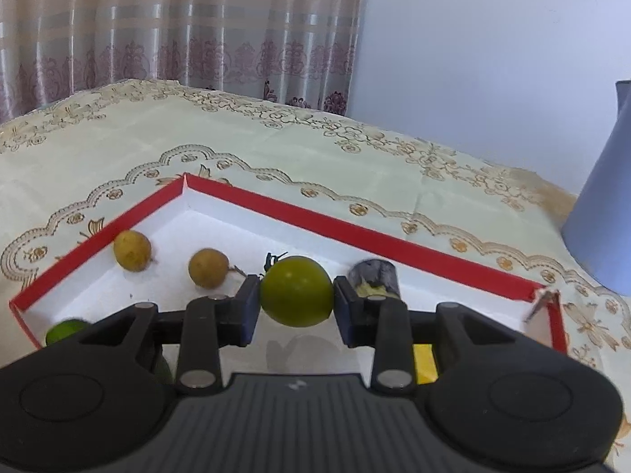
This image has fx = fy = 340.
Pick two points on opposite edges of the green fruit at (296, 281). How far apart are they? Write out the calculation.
Actual size: about 3.1 cm
Endpoints: (296, 256), (296, 327)
Size in the image = 327 - 256 = 71 px
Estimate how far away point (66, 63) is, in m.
0.640
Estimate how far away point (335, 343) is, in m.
0.192
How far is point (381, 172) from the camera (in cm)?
40.1
